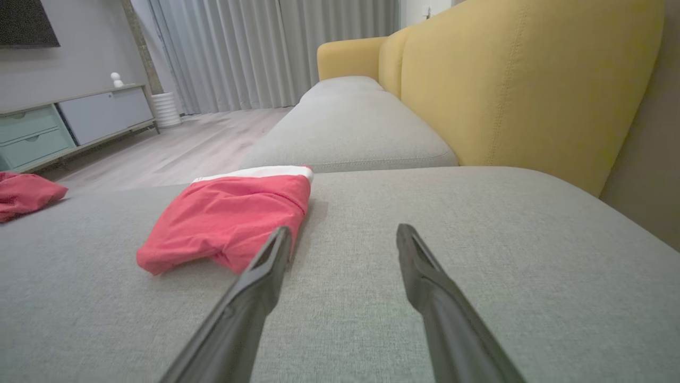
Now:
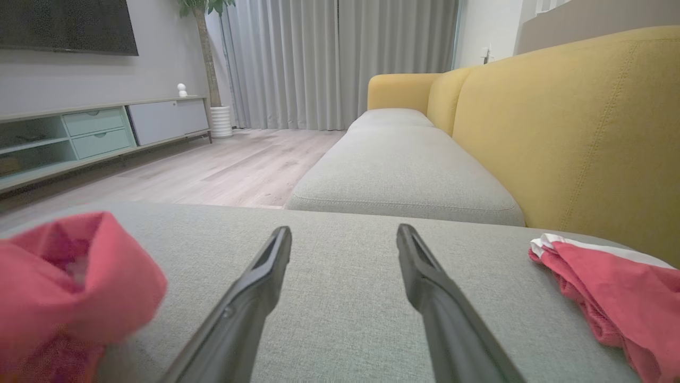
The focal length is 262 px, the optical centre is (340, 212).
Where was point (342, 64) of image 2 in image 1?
[288, 34]
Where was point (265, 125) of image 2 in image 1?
[216, 109]
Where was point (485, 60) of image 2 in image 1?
[427, 19]
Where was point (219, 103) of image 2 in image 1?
[160, 89]
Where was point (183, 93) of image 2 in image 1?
[118, 83]
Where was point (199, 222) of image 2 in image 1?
[139, 200]
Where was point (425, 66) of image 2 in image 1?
[373, 31]
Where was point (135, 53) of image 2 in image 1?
[55, 44]
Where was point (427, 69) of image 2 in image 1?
[375, 34]
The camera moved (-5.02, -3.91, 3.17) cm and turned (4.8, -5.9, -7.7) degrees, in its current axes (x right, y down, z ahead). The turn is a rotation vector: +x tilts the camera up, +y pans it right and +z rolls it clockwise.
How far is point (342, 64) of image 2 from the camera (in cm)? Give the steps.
In image 1: (288, 34)
Lens distortion: small
Without the rotation = (288, 34) rotated by (-4.8, 5.9, 7.7) degrees = (339, 63)
Disparity in x = 339 - 342 = -3 px, too small to triangulate
Estimated depth ≈ 338.9 cm
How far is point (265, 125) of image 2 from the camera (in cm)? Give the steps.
In image 1: (216, 109)
Lens distortion: small
Without the rotation = (216, 109) rotated by (-4.8, 5.9, 7.7) degrees = (263, 124)
Disparity in x = 263 - 265 = -2 px, too small to triangulate
Estimated depth ≈ 393.2 cm
